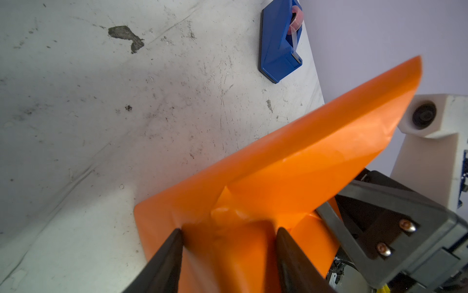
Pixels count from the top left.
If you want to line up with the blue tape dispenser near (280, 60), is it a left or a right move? Right.
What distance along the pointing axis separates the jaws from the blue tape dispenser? 27.6 cm.
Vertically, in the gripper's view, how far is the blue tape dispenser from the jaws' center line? Up 8.1 cm.
